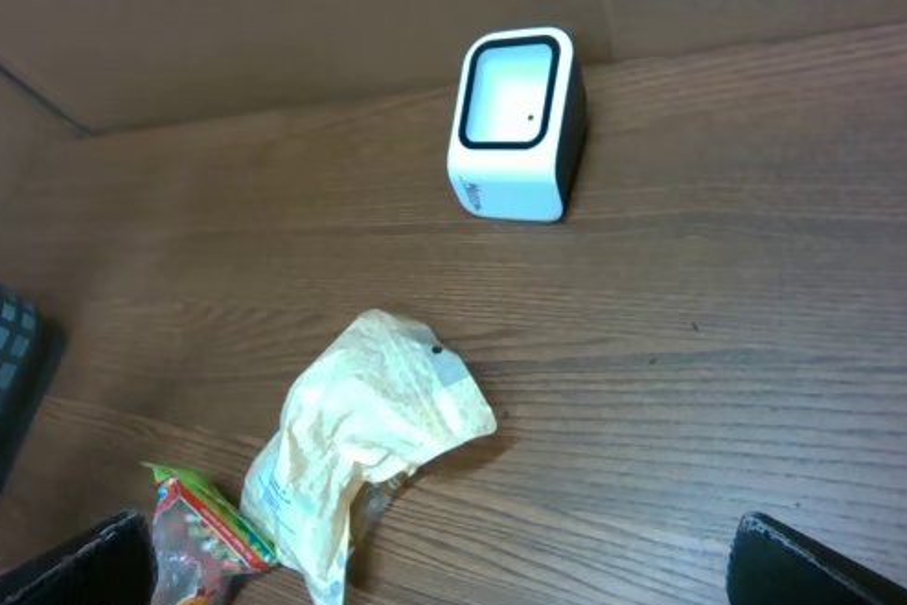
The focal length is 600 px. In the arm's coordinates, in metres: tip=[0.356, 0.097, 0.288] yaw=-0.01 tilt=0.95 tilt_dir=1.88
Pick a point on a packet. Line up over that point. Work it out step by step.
Packet: pixel (383, 403)
Spot straight below the gripper: (644, 596)
Error right in the image: about -0.145 m
Error up in the image: about 0.117 m
Image right, in the arm's axes = (cos(yaw), sin(yaw)) = (cos(-0.01), sin(-0.01)) = (1.000, -0.010)
Image up, in the arm's axes = (-sin(yaw), cos(yaw)) = (0.010, 1.000)
Move = error right * image right + error up * image up = -0.145 * (1.000, -0.010) + 0.117 * (0.010, 1.000) = (-0.144, 0.118) m
New position = tip + move = (0.356, 0.097) + (-0.144, 0.118) = (0.212, 0.215) m
Distance to move = sqrt((-0.144)^2 + 0.118^2) = 0.186 m
Lined up to begin with (within 0.02 m)? 0.186 >= 0.02, so no
